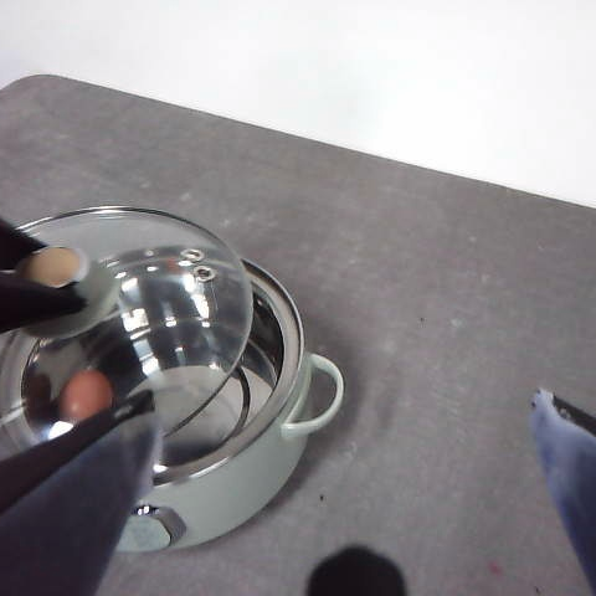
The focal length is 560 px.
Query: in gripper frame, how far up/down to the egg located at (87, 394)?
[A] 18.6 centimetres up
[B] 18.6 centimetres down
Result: B
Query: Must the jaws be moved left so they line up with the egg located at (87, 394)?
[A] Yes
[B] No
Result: A
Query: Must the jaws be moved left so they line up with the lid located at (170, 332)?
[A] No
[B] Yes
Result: B
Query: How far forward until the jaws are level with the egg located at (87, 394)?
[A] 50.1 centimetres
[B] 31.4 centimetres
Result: B
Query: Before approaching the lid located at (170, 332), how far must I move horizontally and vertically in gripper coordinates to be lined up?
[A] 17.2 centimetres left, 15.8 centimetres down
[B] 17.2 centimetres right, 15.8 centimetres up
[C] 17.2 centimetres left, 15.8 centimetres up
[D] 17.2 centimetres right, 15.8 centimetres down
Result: A
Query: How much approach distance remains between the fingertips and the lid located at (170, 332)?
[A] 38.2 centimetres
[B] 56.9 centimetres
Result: A
